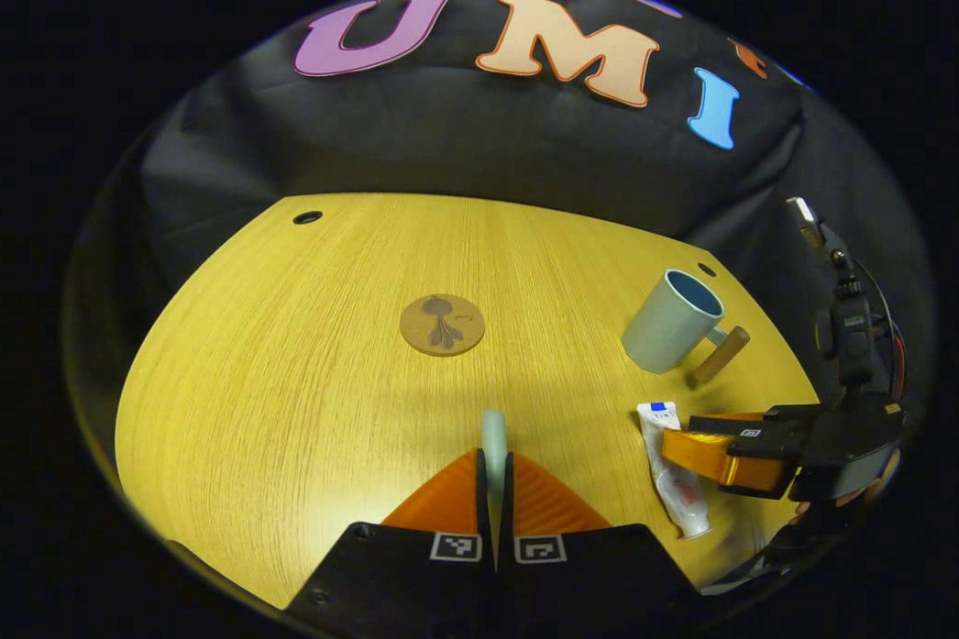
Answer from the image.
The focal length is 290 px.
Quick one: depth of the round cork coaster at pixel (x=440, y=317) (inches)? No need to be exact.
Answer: 11 inches
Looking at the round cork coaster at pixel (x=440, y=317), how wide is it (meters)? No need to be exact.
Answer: 0.08 meters
